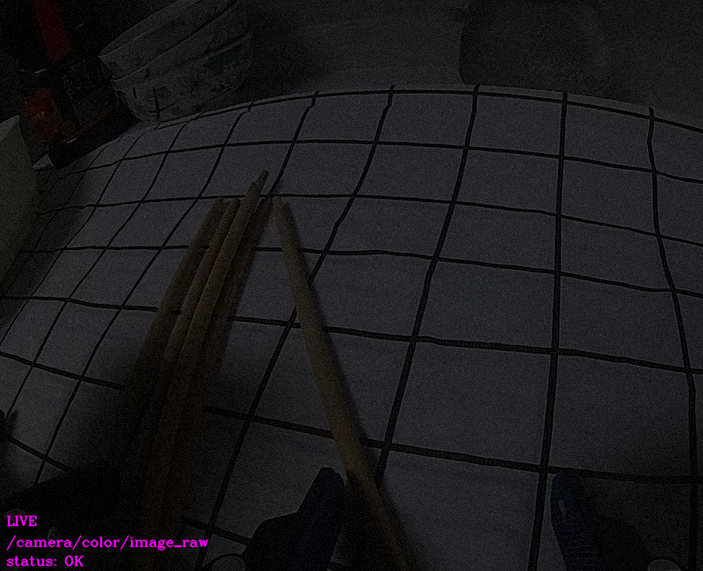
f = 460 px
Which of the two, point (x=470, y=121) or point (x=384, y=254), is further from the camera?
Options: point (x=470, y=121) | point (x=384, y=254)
point (x=470, y=121)
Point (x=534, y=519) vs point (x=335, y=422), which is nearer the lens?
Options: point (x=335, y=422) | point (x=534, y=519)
point (x=534, y=519)
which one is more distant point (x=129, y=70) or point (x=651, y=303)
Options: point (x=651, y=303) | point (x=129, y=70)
point (x=129, y=70)
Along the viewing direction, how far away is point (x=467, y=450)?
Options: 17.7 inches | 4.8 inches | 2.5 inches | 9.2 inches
4.8 inches
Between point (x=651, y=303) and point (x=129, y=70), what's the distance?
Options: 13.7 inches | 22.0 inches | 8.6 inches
13.7 inches
